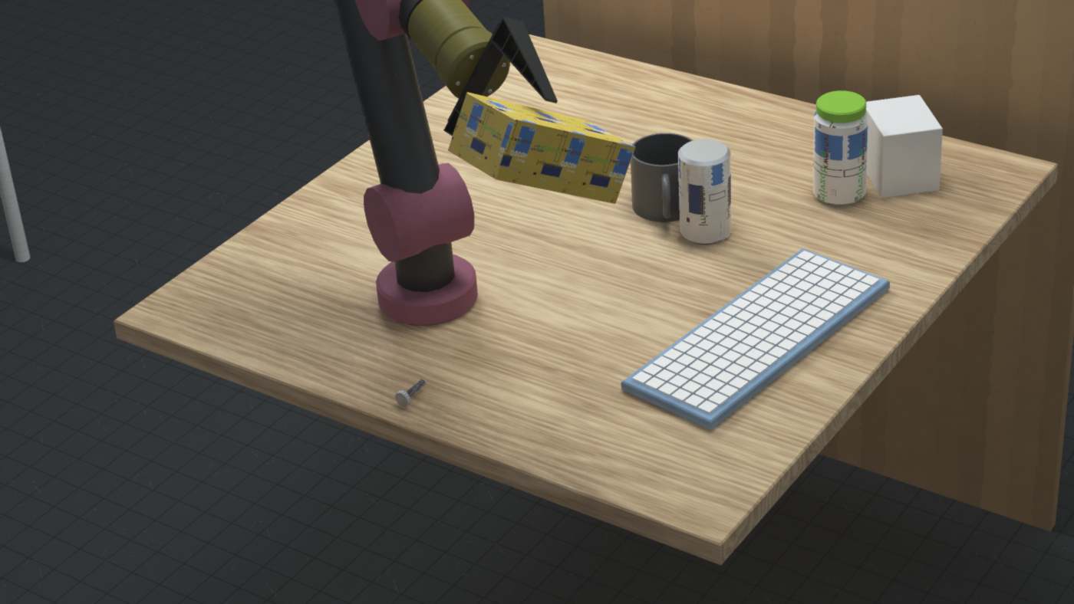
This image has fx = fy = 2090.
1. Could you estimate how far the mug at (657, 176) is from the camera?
2.68 m
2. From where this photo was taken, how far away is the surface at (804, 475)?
3.36 m
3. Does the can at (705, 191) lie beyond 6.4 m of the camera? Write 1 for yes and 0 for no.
0
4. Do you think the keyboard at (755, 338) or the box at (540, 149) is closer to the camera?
the box
